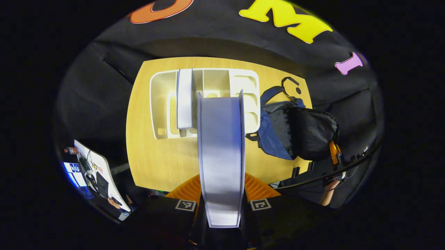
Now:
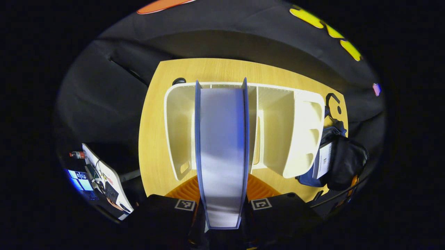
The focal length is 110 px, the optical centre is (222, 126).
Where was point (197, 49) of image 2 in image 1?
[171, 51]
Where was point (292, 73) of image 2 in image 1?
[247, 63]
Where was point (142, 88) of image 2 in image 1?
[127, 85]
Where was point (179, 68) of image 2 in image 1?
[158, 66]
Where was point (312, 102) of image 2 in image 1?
[247, 75]
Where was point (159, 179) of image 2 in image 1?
[144, 153]
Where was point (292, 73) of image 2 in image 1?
[248, 63]
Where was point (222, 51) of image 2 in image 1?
[189, 51]
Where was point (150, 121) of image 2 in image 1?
[137, 105]
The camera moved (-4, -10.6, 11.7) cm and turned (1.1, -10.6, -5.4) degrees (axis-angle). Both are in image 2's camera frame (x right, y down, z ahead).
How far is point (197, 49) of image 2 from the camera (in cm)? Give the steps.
In image 1: (171, 51)
Lens distortion: too large to triangulate
Depth by eye ≈ 29.2 cm
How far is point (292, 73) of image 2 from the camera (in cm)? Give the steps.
In image 1: (248, 63)
Lens distortion: too large to triangulate
Depth by eye ≈ 35.9 cm
